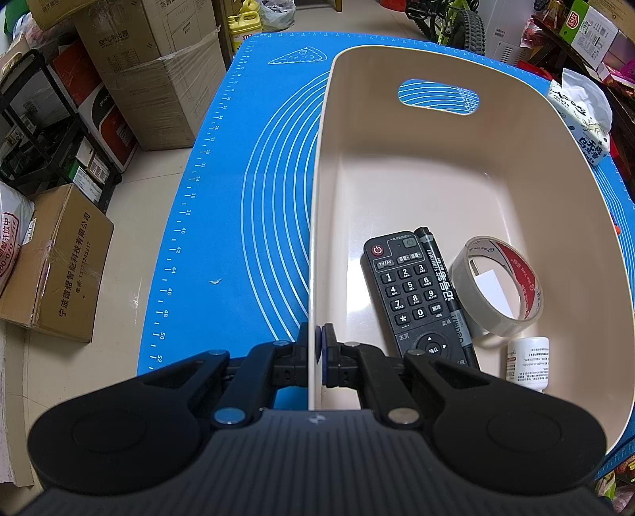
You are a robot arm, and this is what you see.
How far does point (403,232) sit from point (435,156), in mm?

112 millimetres

Say the depth of point (447,244). Give it in mm.

251 millimetres

From point (532,318), how far is point (456,164), in mm?

180 millimetres

Along the viewing direction, how far away is point (532,318), in mm?

184 millimetres

